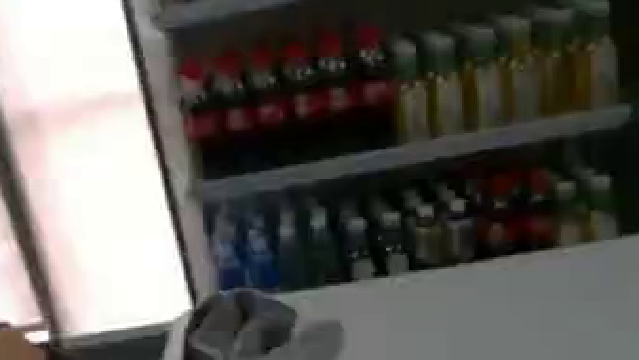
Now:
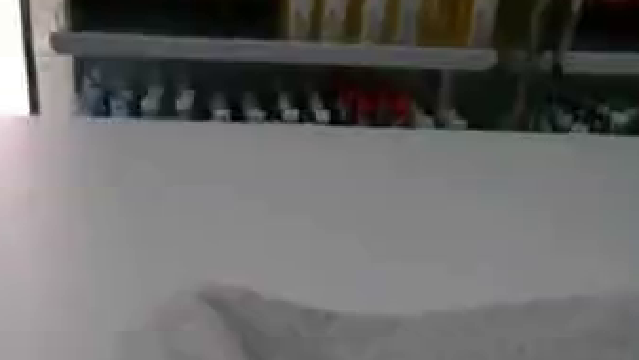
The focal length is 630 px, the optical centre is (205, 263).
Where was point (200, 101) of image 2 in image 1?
[333, 216]
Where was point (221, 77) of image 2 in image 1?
[348, 187]
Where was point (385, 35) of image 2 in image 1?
[505, 117]
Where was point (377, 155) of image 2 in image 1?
[597, 276]
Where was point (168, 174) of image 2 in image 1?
[407, 340]
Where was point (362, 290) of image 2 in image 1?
out of view
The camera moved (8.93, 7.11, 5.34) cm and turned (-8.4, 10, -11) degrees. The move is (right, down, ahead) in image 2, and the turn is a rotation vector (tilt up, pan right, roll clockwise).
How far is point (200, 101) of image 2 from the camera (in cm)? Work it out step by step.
Match in image 1: (333, 216)
Lens distortion: small
Without the rotation = (333, 216) rotated by (8.4, -10, 11) degrees = (239, 139)
Parallax in x = 239 - 200 = 39 px
Pixels from centre = 239 - 205 = 34 px
Depth = (focal length * move right - pixels from centre * move ahead) / parallax = (630 * 8.93 - 34 * 5.34) / 39 = (5625.9 - 181.56) / 39 = 5444.34 / 39 = 139.6 cm
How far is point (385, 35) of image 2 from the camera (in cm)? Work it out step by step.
Match in image 1: (505, 117)
Lens distortion: small
Without the rotation = (505, 117) rotated by (8.4, -10, 11) degrees = (418, 79)
Parallax in y = 79 - 35 = 44 px
Pixels from centre = 79 - 263 = -184 px
Depth = (focal length * move down - pixels from centre * move ahead) / parallax = (630 * 7.11 - (-184) * 5.34) / 44 = (4479.3 - (-982.56)) / 44 = 5461.86 / 44 = 124.1 cm
